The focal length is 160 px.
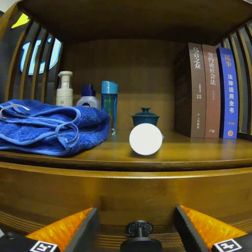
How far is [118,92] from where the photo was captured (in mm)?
494

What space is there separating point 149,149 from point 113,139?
0.443ft

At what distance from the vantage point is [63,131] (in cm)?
17.3

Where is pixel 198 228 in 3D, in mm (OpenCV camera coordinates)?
(51, 81, 82)

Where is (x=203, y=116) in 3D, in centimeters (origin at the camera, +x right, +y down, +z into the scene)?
(17.0, -2.8, 32.7)

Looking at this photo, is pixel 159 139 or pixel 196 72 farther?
pixel 196 72

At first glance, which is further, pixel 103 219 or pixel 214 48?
pixel 214 48

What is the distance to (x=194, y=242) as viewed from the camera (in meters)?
0.067

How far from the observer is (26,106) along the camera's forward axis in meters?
0.241

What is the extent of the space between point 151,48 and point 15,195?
22.02 inches

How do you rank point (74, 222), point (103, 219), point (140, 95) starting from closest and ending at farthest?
point (74, 222), point (103, 219), point (140, 95)

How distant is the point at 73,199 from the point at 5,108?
0.177m

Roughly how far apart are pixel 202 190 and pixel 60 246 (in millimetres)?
125

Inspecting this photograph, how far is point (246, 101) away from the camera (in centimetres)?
31.3

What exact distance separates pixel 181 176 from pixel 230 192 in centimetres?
6.0

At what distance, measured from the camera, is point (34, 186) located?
128 millimetres

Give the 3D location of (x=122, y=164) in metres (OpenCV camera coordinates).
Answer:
(-0.004, 0.043, 0.151)

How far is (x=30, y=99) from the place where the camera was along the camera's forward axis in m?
0.346

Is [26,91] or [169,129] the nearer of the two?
[26,91]

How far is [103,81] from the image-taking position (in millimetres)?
355

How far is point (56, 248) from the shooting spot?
0.182 ft

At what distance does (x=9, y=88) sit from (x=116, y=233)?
0.337 metres

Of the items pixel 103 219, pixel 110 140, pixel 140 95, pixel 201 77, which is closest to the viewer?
pixel 103 219
